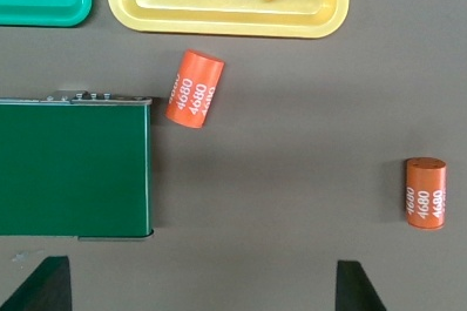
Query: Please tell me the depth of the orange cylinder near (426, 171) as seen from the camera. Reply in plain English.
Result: I'd say 54.3cm.
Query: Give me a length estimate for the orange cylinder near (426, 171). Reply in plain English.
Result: 8.7cm or so.
